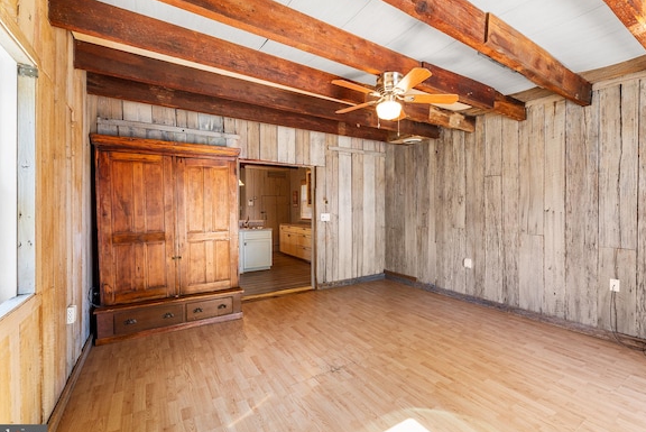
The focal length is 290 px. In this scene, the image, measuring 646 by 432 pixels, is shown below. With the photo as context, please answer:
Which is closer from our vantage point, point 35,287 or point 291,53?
point 35,287

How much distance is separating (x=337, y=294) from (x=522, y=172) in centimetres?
324

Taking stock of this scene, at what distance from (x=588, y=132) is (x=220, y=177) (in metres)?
4.34

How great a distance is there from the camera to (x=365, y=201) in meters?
5.66

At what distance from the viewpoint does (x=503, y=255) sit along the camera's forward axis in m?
4.09

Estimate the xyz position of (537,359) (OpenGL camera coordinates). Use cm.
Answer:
(205, -137, -279)

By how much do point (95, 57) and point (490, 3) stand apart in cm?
322

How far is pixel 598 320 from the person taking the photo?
10.6 ft

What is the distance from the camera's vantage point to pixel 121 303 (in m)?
3.22

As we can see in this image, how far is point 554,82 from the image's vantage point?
2.76 metres

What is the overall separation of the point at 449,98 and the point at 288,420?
106 inches

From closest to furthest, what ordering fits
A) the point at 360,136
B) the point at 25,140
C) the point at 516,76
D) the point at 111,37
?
the point at 25,140 → the point at 111,37 → the point at 516,76 → the point at 360,136

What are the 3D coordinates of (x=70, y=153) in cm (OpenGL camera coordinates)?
(-200, 50, -237)

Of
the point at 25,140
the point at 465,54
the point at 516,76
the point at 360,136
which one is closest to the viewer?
the point at 25,140

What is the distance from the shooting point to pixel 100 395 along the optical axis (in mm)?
2280

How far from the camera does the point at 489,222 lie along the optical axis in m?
4.23

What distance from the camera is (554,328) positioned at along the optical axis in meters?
3.50

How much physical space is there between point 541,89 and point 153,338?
535 centimetres

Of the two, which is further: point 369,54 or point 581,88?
point 581,88

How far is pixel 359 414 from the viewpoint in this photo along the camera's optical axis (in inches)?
81.6

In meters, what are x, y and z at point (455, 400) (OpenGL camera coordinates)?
(1.00, -1.37, -2.20)

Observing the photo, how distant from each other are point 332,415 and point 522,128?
4.04 metres

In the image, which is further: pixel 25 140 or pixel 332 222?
pixel 332 222
